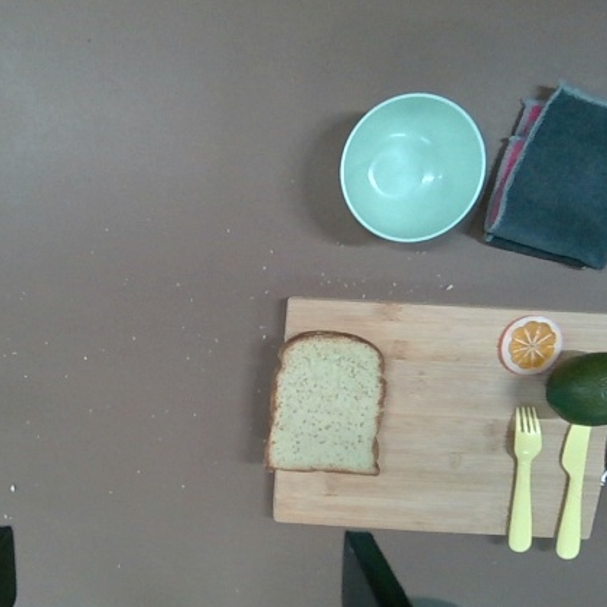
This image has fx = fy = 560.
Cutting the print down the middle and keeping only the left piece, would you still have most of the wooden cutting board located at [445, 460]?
no

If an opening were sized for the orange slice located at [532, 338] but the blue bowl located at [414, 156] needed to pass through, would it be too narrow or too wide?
too narrow

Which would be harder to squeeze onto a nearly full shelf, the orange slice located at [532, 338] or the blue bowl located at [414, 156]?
the blue bowl

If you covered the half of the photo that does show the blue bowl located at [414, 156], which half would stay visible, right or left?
left

